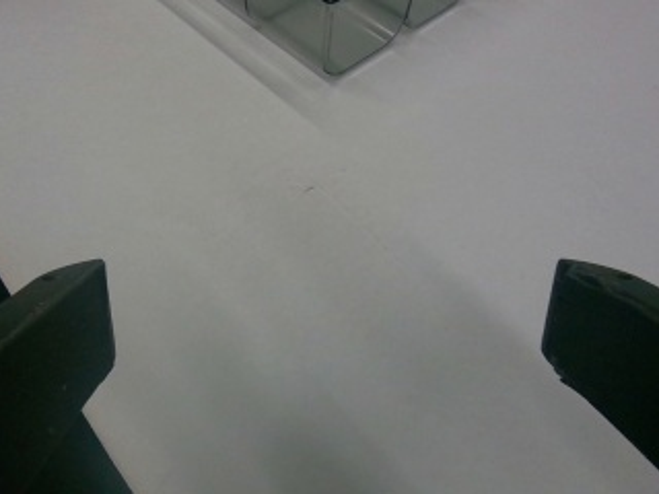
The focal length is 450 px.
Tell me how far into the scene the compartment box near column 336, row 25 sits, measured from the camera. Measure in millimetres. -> 252 mm
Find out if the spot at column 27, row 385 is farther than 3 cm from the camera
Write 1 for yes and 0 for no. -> 1
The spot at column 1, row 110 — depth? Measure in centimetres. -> 20.4 cm
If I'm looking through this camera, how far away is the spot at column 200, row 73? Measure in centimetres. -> 22.6 cm
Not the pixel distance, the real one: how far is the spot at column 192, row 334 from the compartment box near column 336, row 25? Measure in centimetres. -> 19.0 cm
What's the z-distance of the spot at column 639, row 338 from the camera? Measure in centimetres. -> 7.4 cm
